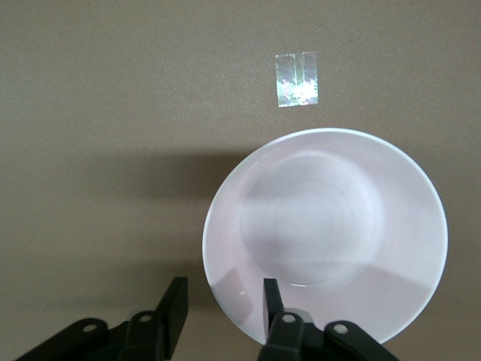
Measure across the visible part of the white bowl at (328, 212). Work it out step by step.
Real span ≈ 12.0 cm
Edges: (204, 235), (446, 235)
Span in pixels = 446 - 204 = 242 px
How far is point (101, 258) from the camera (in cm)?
19.9
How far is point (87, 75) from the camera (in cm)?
17.6
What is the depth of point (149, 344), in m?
0.094
